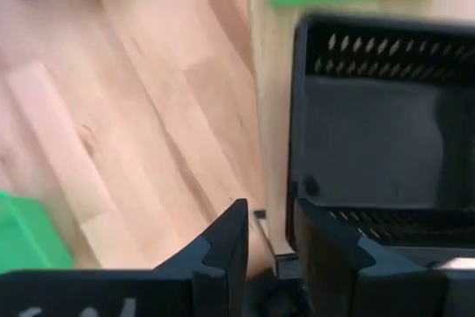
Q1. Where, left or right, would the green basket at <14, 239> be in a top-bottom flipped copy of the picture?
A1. Left.

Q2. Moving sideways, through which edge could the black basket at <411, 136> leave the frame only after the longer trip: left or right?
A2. Left.

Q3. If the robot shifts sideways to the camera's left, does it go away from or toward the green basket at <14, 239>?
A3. Toward.

